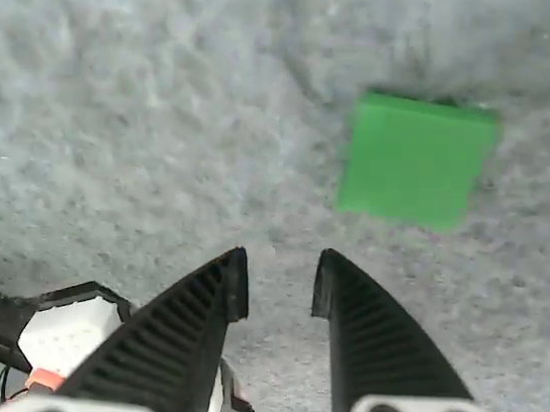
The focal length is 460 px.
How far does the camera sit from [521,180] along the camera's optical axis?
13.7 centimetres

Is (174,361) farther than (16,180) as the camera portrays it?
No

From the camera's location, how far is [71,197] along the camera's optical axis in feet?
0.57

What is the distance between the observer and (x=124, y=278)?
8.00 inches

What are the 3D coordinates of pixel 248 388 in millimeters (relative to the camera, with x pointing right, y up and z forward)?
(-15, -98, 253)

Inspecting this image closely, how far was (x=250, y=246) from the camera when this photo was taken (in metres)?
0.18

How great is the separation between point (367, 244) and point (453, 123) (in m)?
0.06

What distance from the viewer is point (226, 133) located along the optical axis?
14.3cm

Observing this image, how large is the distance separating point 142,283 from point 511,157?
153 millimetres

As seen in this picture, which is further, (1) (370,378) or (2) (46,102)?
(2) (46,102)

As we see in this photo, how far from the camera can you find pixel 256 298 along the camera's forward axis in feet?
0.65

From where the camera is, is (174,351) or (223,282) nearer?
(174,351)

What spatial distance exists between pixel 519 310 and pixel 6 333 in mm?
260

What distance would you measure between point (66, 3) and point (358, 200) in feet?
0.33

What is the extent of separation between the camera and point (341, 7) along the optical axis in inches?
4.40

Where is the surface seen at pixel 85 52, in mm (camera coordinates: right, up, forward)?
(-55, 45, 132)

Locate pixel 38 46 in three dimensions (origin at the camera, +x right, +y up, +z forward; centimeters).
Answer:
(-6.9, 4.7, 13.3)

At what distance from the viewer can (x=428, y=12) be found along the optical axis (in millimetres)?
109

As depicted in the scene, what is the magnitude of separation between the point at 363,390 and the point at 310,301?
11.0cm

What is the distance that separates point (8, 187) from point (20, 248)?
3.8cm

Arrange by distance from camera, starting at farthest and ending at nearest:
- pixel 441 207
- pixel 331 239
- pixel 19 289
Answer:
pixel 19 289
pixel 331 239
pixel 441 207

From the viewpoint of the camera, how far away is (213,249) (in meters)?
0.18

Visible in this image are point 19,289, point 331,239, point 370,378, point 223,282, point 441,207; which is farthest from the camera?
point 19,289
